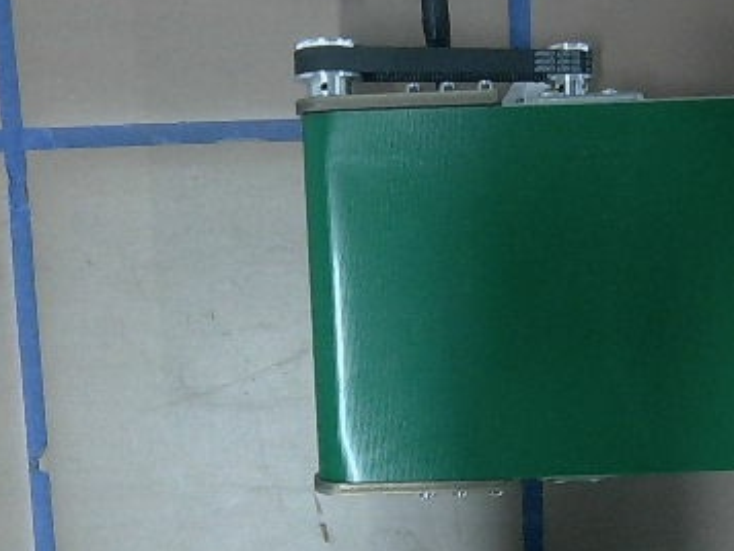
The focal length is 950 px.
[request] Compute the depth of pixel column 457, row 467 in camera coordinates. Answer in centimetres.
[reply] 38.1 cm
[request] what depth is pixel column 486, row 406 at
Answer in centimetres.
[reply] 38.0 cm
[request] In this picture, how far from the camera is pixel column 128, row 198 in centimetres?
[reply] 45.9 cm
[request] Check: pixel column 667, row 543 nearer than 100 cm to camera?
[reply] Yes
